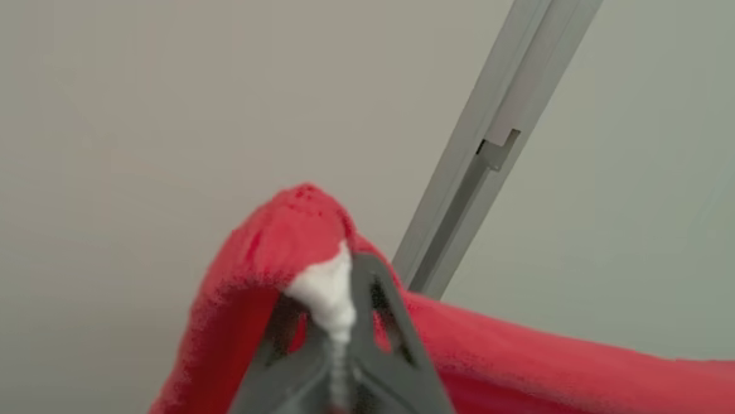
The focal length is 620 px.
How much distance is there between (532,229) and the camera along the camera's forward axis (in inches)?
21.13

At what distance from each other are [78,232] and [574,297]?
44.9cm

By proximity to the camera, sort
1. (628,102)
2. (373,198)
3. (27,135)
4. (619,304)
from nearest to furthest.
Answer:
(27,135) < (373,198) < (628,102) < (619,304)

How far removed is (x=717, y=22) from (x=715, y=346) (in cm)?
42.8

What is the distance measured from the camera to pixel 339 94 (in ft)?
1.30

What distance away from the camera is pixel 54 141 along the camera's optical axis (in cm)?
33.9

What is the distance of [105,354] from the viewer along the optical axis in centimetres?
42.0

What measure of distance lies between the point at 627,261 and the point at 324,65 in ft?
1.25

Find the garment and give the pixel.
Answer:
(556, 403)

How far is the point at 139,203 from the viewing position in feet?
1.24

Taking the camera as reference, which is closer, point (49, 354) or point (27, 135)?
point (27, 135)

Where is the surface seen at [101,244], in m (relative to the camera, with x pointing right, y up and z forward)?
(-0.167, -0.023, 0.380)

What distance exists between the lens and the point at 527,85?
460 millimetres

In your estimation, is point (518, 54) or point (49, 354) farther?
point (518, 54)

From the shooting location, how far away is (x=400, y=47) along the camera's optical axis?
400mm

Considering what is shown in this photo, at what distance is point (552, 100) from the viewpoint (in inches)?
18.76

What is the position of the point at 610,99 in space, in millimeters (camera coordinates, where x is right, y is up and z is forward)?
(192, 85, 496)

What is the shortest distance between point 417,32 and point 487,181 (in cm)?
14.4
